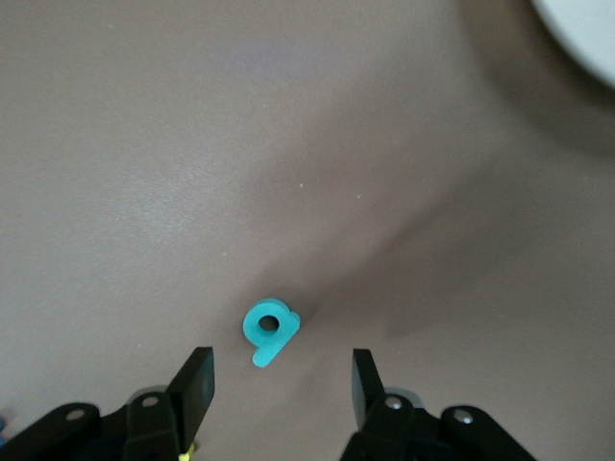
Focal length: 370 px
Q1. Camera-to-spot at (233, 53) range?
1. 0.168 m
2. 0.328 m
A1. 1

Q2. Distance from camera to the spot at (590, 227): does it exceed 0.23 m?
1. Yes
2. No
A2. 2

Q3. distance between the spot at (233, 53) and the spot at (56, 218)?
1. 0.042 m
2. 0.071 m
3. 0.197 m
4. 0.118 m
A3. 4

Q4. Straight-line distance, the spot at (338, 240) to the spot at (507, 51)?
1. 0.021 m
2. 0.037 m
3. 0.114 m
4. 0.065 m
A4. 3

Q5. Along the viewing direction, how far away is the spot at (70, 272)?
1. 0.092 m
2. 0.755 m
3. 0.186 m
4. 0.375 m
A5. 3

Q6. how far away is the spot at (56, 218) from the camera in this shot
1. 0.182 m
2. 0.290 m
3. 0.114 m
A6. 1

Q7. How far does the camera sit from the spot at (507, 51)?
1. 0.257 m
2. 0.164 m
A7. 2

